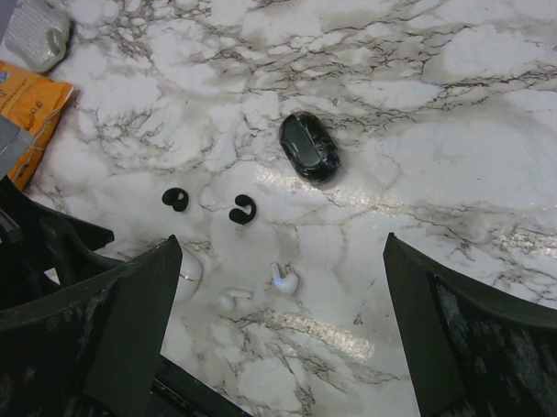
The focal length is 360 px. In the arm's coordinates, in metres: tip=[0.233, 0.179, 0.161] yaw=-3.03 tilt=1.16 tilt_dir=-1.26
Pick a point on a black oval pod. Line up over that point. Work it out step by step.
Black oval pod: at (310, 148)
Going straight down, the gripper lands at: (367, 265)
Error right in the picture ≈ -0.034 m
Error up in the picture ≈ 0.091 m
Picture right, in the arm's axes = (cos(yaw), sin(yaw)) = (cos(-3.03), sin(-3.03)) = (-0.994, -0.111)
Picture up, in the arm's axes = (-sin(yaw), cos(yaw)) = (0.111, -0.994)
Move = error right × picture right + error up × picture up = -0.034 × (-0.994, -0.111) + 0.091 × (0.111, -0.994) = (0.044, -0.087) m
New position = tip + move = (0.233, 0.179) + (0.044, -0.087) = (0.277, 0.092) m
Length of the move = √(0.044² + (-0.087)²) = 0.097 m
Lined up already (within 0.02 m)? 0.097 ≥ 0.02, so no
